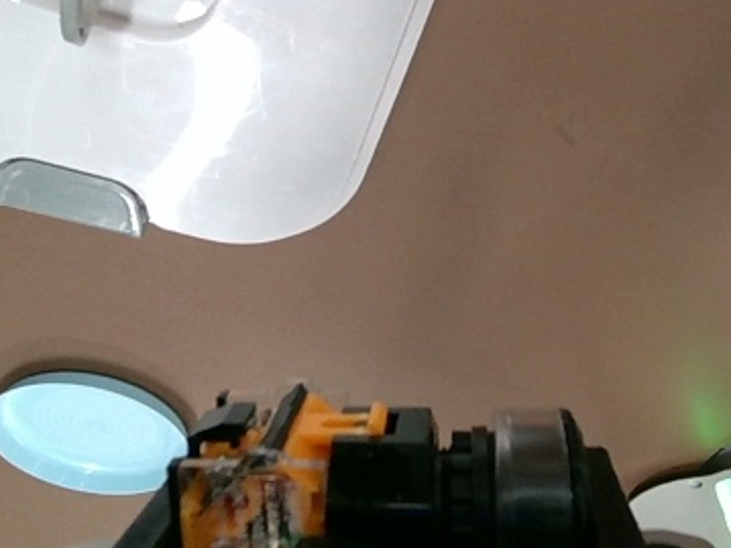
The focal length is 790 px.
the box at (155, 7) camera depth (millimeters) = 289
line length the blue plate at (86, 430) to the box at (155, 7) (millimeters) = 579
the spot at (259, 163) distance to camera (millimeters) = 334
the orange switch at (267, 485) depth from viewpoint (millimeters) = 130
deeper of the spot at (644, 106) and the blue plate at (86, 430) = blue plate at (86, 430)
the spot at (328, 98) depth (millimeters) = 308
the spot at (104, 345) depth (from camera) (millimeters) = 693
